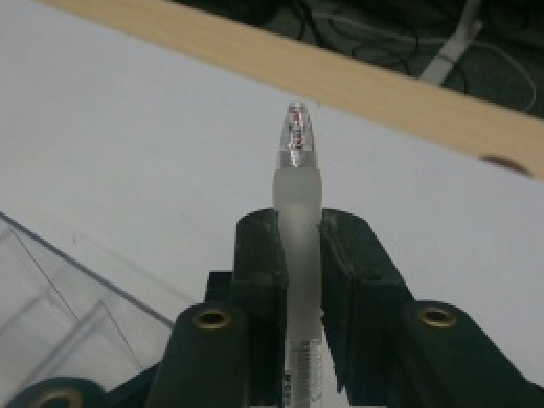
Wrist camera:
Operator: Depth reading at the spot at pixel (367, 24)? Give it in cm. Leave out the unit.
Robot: 162
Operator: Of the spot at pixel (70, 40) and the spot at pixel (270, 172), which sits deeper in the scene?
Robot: spot at pixel (70, 40)
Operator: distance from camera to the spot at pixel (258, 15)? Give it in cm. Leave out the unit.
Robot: 155
